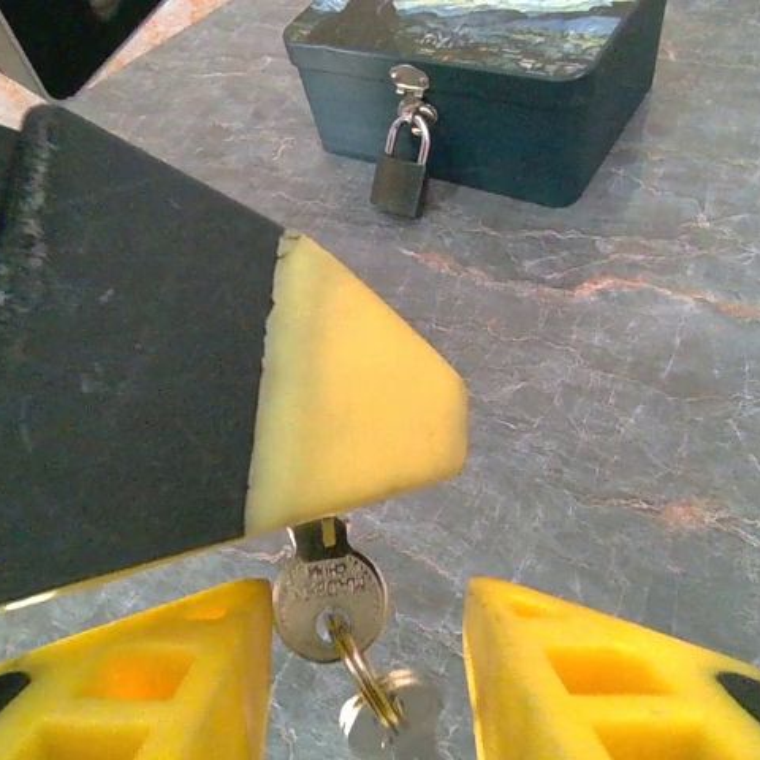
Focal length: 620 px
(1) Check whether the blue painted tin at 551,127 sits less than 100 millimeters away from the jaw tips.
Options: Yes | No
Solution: No
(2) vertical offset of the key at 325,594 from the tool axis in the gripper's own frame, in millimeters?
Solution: 2 millimeters up.
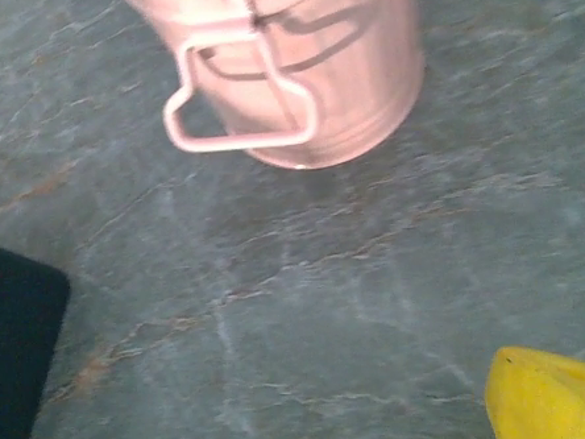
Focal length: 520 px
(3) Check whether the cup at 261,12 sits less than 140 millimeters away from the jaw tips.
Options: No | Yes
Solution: Yes
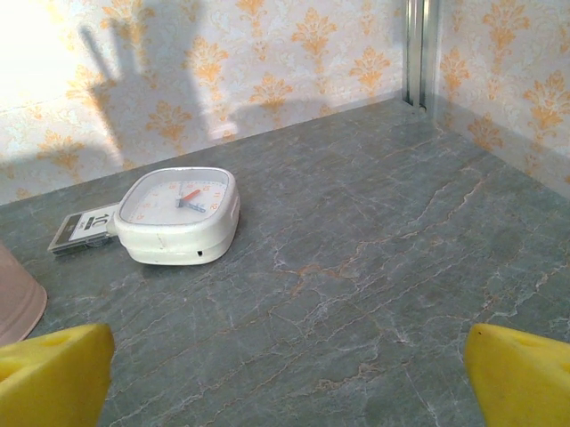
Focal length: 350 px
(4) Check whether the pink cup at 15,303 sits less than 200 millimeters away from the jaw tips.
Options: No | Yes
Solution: No
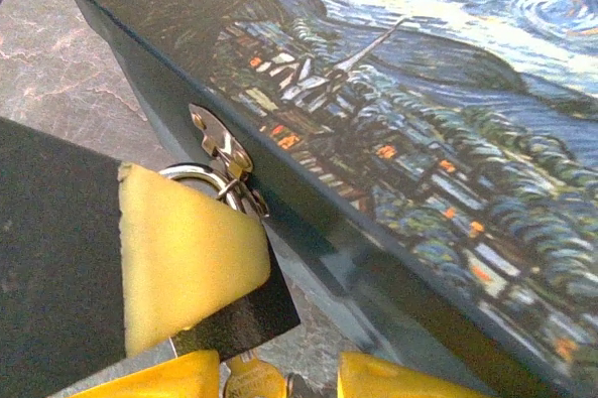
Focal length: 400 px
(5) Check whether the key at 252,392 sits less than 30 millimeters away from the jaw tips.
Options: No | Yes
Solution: Yes
